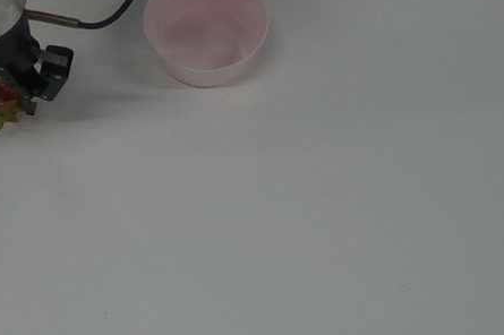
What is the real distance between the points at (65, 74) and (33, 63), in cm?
2.7
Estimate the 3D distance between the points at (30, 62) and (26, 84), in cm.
4.7
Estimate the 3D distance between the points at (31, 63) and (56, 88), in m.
0.041
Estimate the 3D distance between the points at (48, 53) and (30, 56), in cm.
1.9
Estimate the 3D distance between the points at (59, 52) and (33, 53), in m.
0.023
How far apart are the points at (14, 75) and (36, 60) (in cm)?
2.6
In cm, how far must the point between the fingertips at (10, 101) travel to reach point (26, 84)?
6.7
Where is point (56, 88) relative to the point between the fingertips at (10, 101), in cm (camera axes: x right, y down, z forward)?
5.5, -0.2, -7.1
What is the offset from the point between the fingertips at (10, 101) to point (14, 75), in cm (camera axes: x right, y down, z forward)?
2.3, -1.1, -8.9
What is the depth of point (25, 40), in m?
0.817
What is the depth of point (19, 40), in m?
0.805
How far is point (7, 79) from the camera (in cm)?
86.5
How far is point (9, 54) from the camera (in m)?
0.805
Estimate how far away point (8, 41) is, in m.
0.789
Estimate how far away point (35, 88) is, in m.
0.895
